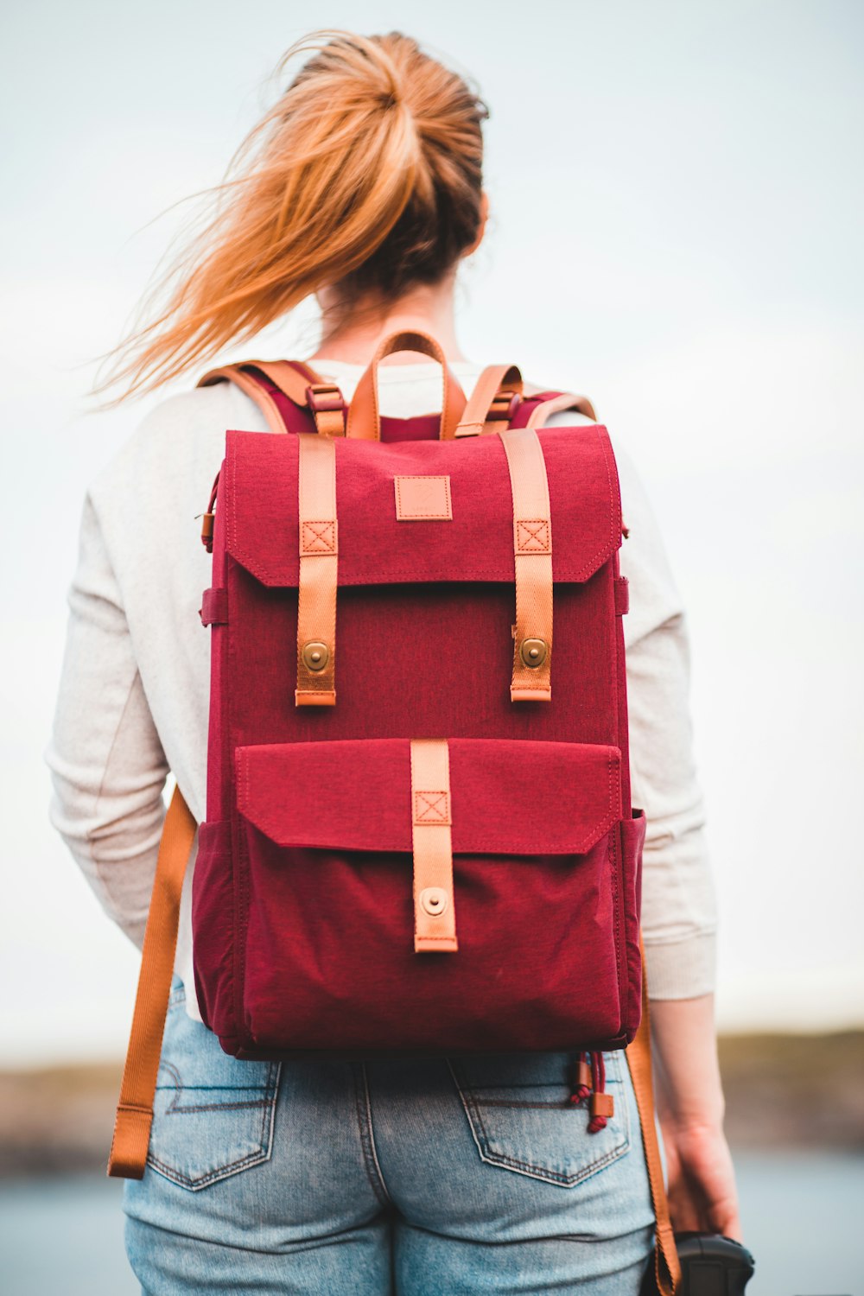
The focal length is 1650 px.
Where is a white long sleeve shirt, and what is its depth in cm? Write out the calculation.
Position in the image: (171, 678)
Edges: (73, 611), (695, 782)
Apparent span = √((695 − 73)² + (782 − 611)²) = 645 px
Real span ≈ 47.7 cm
Distance = focal length × real span ÷ apparent span = 1650 × 47.7 ÷ 645 = 122.0 cm
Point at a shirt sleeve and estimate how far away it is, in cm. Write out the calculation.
Position in the image: (666, 764)
Edges: (619, 448), (685, 997)
Apparent span = √((685 − 619)² + (997 − 448)²) = 553 px
Real span ≈ 41.4 cm
Distance = focal length × real span ÷ apparent span = 1650 × 41.4 ÷ 553 = 123.5 cm
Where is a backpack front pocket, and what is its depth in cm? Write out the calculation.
Position in the image: (372, 898)
Edges: (240, 898), (617, 894)
Apparent span = √((617 − 240)² + (898 − 894)²) = 377 px
Real span ≈ 24.1 cm
Distance = focal length × real span ÷ apparent span = 1650 × 24.1 ÷ 377 = 105.5 cm
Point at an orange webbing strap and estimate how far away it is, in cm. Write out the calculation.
Position in the image: (150, 998)
Edges: (123, 1177), (178, 788)
Apparent span = √((178 − 123)² + (1177 − 788)²) = 393 px
Real span ≈ 28.4 cm
Distance = focal length × real span ÷ apparent span = 1650 × 28.4 ÷ 393 = 119.2 cm
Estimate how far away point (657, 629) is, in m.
1.22
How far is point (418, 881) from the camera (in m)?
1.04
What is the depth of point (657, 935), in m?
1.25
